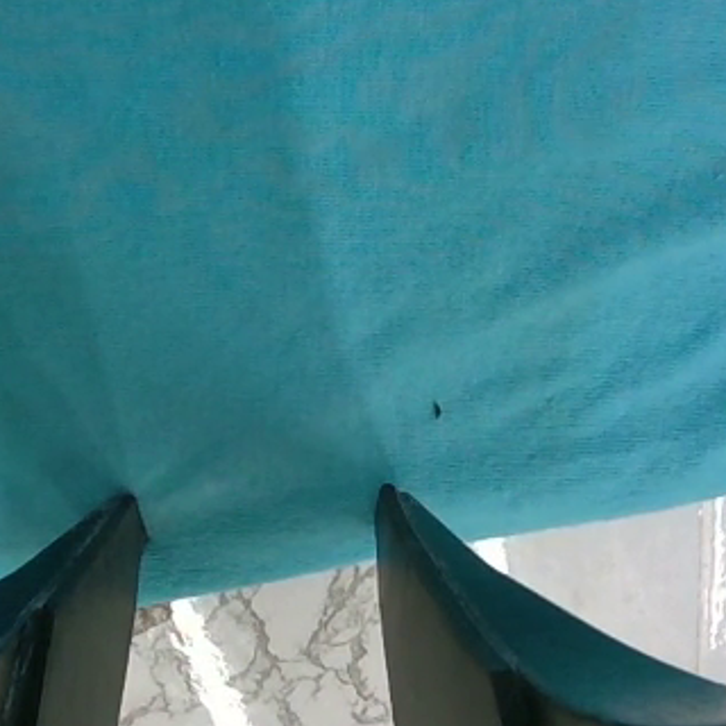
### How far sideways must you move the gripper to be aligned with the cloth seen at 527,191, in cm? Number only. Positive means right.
+4.0

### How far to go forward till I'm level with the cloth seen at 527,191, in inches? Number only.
0.9

